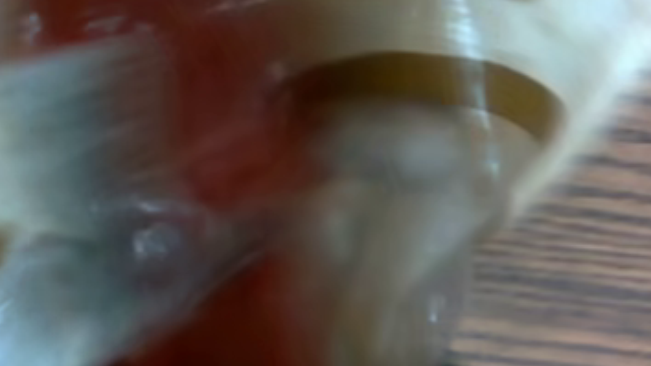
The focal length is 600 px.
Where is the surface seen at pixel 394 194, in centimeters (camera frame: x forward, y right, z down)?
(11.3, 1.2, 0.2)

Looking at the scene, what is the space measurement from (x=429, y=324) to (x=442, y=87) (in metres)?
0.05

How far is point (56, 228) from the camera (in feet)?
0.35

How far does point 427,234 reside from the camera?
0.12 m

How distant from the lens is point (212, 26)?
10.4 centimetres

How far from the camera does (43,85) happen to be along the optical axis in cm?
10.3

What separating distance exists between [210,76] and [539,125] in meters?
0.06

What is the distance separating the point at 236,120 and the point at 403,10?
35 mm

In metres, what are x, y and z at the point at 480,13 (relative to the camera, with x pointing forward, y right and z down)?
(0.109, 0.027, -0.030)

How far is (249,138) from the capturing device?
0.10m

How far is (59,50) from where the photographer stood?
102 millimetres

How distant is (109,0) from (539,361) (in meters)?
0.11

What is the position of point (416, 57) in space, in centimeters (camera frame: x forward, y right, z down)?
(10.9, 1.6, -2.2)

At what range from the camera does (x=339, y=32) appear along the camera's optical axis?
10.6 cm

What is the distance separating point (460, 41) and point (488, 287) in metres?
0.05

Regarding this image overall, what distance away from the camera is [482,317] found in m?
0.12

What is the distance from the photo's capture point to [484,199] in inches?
4.66

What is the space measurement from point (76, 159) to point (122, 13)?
0.03 m
